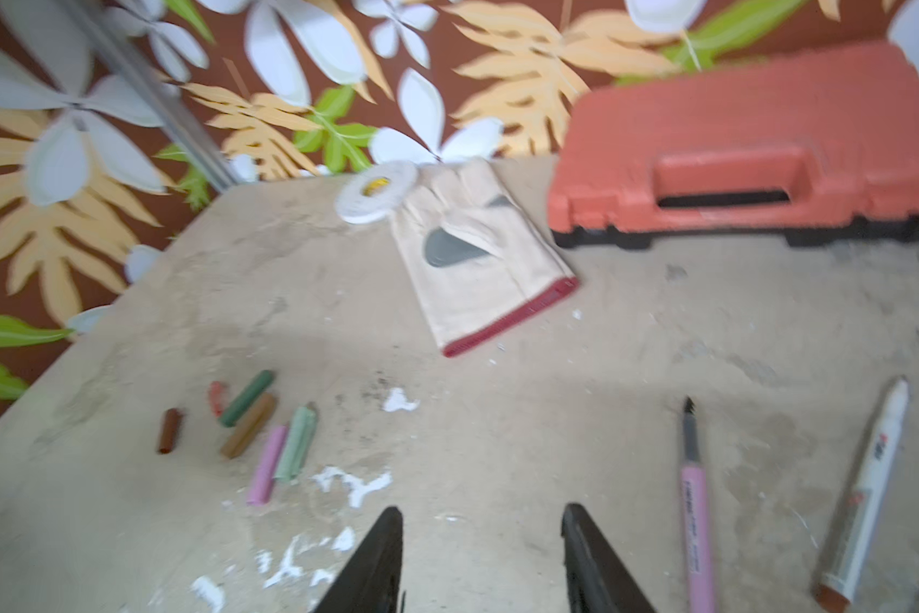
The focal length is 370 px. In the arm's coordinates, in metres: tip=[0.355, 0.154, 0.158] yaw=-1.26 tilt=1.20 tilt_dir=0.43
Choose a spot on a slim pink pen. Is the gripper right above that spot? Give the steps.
Slim pink pen: at (698, 535)
Where the gripper would land: (554, 598)
Offset right in the picture ~ 0.080 m
Offset up in the picture ~ 0.024 m
Picture right, in the arm's axes = (cos(yaw), sin(yaw)) = (cos(-1.26), sin(-1.26)) = (0.306, -0.952)
Picture up, in the arm's axes = (-sin(yaw), cos(yaw)) = (0.952, 0.306)
Move = offset right * picture right + offset up * picture up = 0.080 * (0.306, -0.952) + 0.024 * (0.952, 0.306) = (0.047, -0.069) m
Target = tip + move = (0.355, 0.154) + (0.047, -0.069) = (0.402, 0.085) m
Length of the move = sqrt(0.047**2 + (-0.069)**2) = 0.083 m
Lined up (within 0.02 m)? 0.083 >= 0.02, so no
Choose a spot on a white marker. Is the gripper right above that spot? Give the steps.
White marker: at (866, 490)
Where the gripper would land: (554, 598)
Offset right in the picture ~ 0.162 m
Offset up in the picture ~ 0.036 m
Picture right, in the arm's axes = (cos(yaw), sin(yaw)) = (cos(-1.26), sin(-1.26)) = (0.306, -0.952)
Picture up, in the arm's axes = (-sin(yaw), cos(yaw)) = (0.952, 0.306)
Move = offset right * picture right + offset up * picture up = 0.162 * (0.306, -0.952) + 0.036 * (0.952, 0.306) = (0.084, -0.143) m
Target = tip + move = (0.355, 0.154) + (0.084, -0.143) = (0.439, 0.011) m
Length of the move = sqrt(0.084**2 + (-0.143)**2) = 0.166 m
Lined up (within 0.02 m)? 0.166 >= 0.02, so no
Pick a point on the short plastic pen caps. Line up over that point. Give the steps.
Short plastic pen caps: at (248, 426)
Where the gripper would land: (554, 598)
Offset right in the picture ~ -0.252 m
Offset up in the picture ~ 0.120 m
Picture right, in the arm's axes = (cos(yaw), sin(yaw)) = (cos(-1.26), sin(-1.26)) = (0.306, -0.952)
Picture up, in the arm's axes = (-sin(yaw), cos(yaw)) = (0.952, 0.306)
Move = offset right * picture right + offset up * picture up = -0.252 * (0.306, -0.952) + 0.120 * (0.952, 0.306) = (0.037, 0.277) m
Target = tip + move = (0.355, 0.154) + (0.037, 0.277) = (0.392, 0.431) m
Length of the move = sqrt(0.037**2 + 0.277**2) = 0.279 m
Lined up before the move (within 0.02 m)? 0.279 >= 0.02, so no
